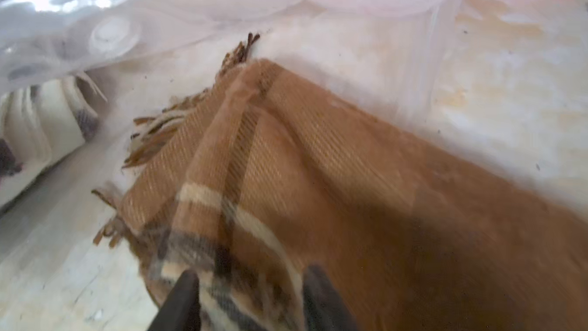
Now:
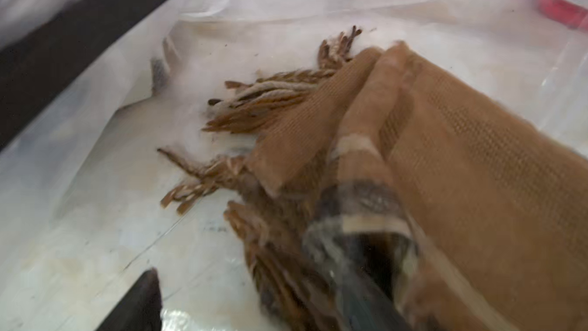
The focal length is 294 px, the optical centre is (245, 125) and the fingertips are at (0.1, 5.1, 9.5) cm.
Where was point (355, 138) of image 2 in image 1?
[190, 185]
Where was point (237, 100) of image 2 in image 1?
[148, 133]
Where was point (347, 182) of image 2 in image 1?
[176, 232]
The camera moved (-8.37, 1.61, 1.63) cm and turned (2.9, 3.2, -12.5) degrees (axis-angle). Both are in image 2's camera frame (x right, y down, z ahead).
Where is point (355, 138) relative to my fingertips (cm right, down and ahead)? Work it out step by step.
In image 1: (190, 185)
Lens distortion: small
Corrected for the turn = (190, 185) rotated by (-2.9, -3.2, 12.5) degrees = (159, 186)
Parallax in x = 159 − 355 = -196 px
Pixels from centre = 159 − 245 = -86 px
Depth = (focal length × move right − pixels from centre × move ahead) / parallax = (294 × (-8.37) − (-86) × 1.63) / (-196) = (-2460.78 − (-140.18)) / (-196) = -2320.6 / (-196) = 11.8 cm
Right of the camera = (x − centre x) × depth / focal length = (355 − 245) × 11.8 / 294 = 4.4 cm
Down from the camera = (y − centre y) × depth / focal length = (138 − 125) × 11.8 / 294 = 0.5 cm
Offset = (right, down, depth) − fingertips = (4.4, 0.5, 11.8) − (0.1, 5.1, 9.5) = (4.3, -4.6, 2.3) cm
Between the fingers? no
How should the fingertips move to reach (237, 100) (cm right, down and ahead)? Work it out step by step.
In image 1: (148, 133)
Lens distortion: small
Corrected for the turn = (148, 133) rotated by (-2.9, -3.2, 12.5) degrees = (128, 125)
Parallax in x = 128 − 237 = -109 px
Pixels from centre = 128 − 245 = -117 px
Depth = (focal length × move right − pixels from centre × move ahead) / parallax = (294 × (-8.37) − (-117) × 1.63) / (-109) = (-2460.78 − (-190.71)) / (-109) = -2270.07 / (-109) = 20.8 cm
Right of the camera = (x − centre x) × depth / focal length = (237 − 245) × 20.8 / 294 = -0.6 cm
Down from the camera = (y − centre y) × depth / focal length = (100 − 125) × 20.8 / 294 = -1.8 cm
Offset = (right, down, depth) − fingertips = (-0.6, -1.8, 20.8) − (0.1, 5.1, 9.5) = (-0.7, -6.9, 11.3) cm
Between the fingers? no
